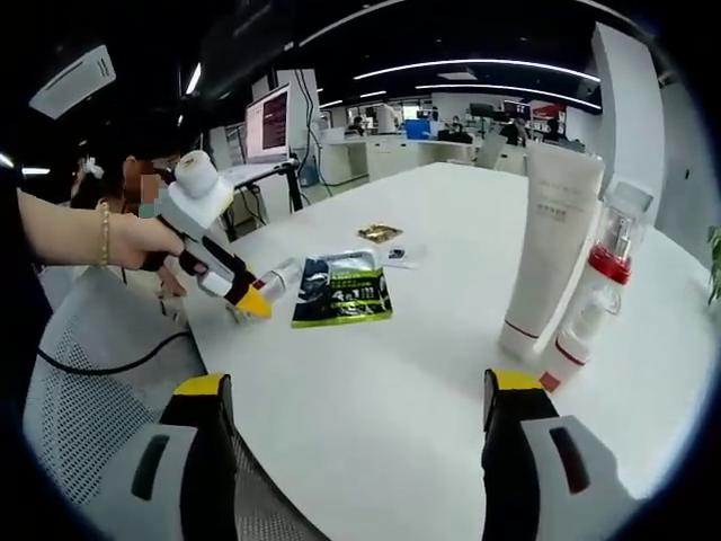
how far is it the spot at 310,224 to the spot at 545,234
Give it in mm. 471 mm
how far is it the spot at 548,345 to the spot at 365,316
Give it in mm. 197 mm
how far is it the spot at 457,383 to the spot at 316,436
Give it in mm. 129 mm
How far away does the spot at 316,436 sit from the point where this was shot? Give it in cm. 15.7 cm
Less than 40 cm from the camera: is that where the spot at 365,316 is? Yes
